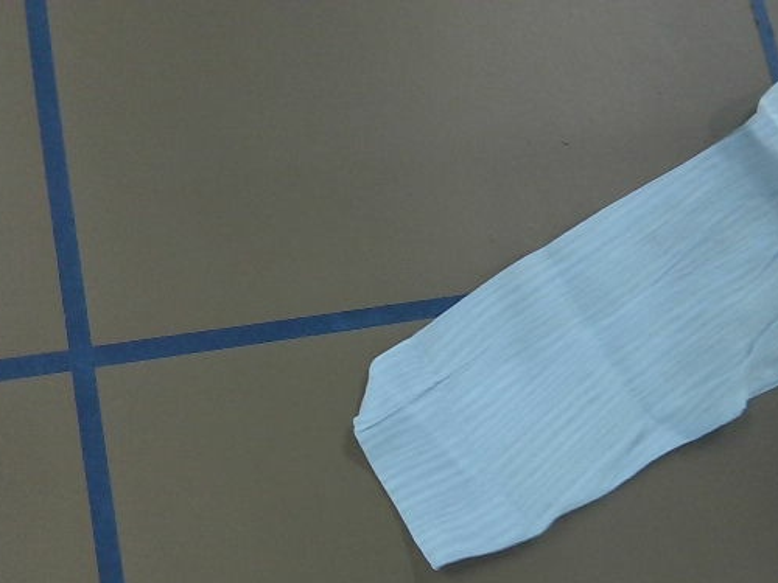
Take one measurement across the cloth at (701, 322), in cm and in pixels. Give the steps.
Physical span ≈ 12.5 cm
Edges: (623, 199), (748, 396)
Apparent span = √((748 - 623)² + (396 - 199)²) = 233 px
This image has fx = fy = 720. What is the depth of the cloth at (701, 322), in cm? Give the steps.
Distance from the camera = focal length × physical span / apparent span = 720 × 12.5 / 233 = 38.6 cm
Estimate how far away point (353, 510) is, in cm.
34.5
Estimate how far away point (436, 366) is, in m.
0.361
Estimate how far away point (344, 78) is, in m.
0.377
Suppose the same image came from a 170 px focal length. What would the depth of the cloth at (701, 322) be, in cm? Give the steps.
Distance from the camera = focal length × physical span / apparent span = 170 × 12.5 / 233 = 9.1 cm
